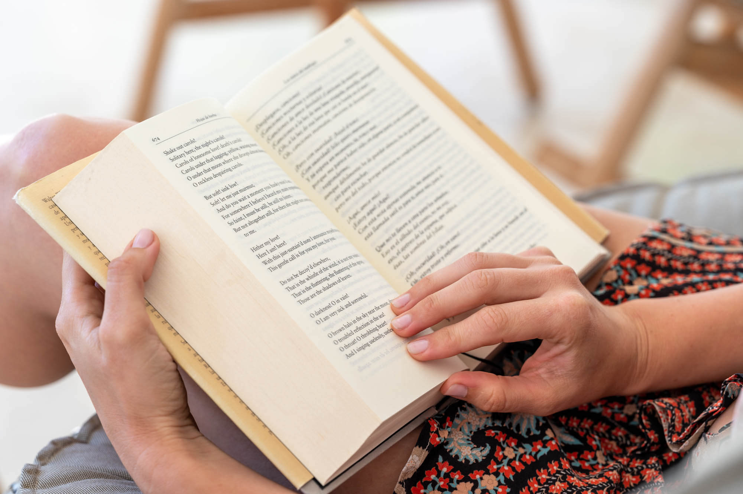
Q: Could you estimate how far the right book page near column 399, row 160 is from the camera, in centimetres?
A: Around 51.7 cm
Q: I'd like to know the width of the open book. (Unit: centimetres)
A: Around 24.6 cm
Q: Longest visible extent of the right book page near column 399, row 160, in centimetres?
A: Around 21.5 cm
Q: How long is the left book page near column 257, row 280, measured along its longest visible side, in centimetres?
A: Around 18.2 cm
